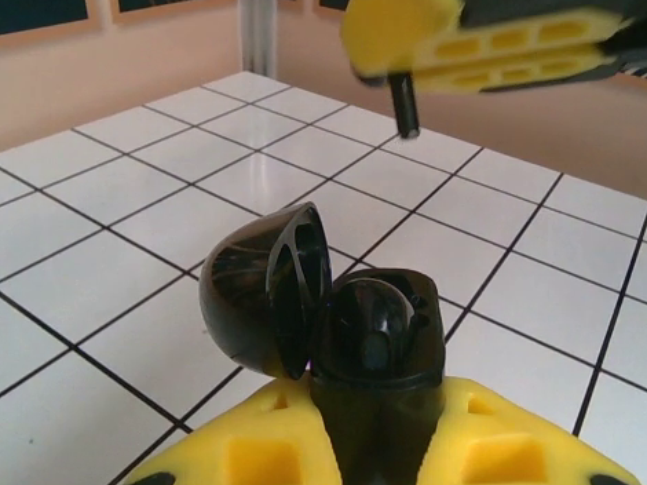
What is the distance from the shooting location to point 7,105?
1.938ft

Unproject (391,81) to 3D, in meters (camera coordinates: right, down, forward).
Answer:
(0.018, -0.043, 0.142)

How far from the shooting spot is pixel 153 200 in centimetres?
52.8

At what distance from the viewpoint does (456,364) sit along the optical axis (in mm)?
375

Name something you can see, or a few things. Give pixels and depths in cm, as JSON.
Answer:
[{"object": "black charging case", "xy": [382, 345], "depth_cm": 7.7}]

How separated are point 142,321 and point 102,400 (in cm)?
6.8

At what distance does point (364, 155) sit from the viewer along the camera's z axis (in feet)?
2.062

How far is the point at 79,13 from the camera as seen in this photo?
2.018 feet

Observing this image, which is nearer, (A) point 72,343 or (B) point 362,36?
(B) point 362,36

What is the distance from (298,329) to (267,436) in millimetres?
17

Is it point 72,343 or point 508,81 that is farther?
point 72,343

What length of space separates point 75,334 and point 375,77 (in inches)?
12.65

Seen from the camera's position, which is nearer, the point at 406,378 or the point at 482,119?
the point at 406,378

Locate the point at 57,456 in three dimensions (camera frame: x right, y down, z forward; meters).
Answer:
(-0.145, 0.117, 0.311)

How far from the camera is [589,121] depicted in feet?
2.085

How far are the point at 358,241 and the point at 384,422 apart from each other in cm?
41.2

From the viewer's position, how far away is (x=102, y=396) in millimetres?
344

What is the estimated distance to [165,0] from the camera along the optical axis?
703 millimetres
